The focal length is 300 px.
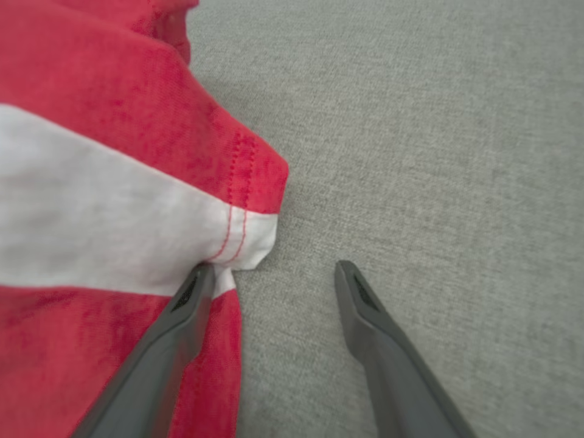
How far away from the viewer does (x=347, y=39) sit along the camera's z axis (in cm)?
16.5

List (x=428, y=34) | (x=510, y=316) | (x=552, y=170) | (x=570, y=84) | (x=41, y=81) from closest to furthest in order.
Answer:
(x=41, y=81) < (x=510, y=316) < (x=552, y=170) < (x=570, y=84) < (x=428, y=34)

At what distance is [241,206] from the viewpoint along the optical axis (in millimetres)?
93

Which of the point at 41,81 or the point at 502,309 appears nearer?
the point at 41,81

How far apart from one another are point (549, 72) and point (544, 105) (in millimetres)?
22

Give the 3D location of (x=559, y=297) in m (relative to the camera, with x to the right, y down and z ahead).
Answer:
(0.074, 0.022, 0.086)

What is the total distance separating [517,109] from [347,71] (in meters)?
0.074

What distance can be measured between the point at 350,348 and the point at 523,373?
4.2 centimetres

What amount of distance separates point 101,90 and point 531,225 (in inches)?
5.01

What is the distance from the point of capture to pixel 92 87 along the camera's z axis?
0.065m

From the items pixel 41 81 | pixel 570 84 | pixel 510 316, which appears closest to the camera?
pixel 41 81

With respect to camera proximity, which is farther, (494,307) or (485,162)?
(485,162)

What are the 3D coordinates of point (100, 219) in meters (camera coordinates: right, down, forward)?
(-0.048, 0.000, 0.071)

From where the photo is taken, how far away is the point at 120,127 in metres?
0.069

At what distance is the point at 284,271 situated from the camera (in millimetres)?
103

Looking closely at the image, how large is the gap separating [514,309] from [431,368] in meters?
0.029

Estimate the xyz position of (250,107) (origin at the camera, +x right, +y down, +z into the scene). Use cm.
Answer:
(-2.0, -5.3, 14.1)

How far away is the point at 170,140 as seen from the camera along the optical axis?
76mm

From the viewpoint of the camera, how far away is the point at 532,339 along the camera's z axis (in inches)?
3.20

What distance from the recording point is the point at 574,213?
0.099 meters

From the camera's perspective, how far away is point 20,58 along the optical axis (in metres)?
0.061

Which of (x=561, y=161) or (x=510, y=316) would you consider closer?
(x=510, y=316)
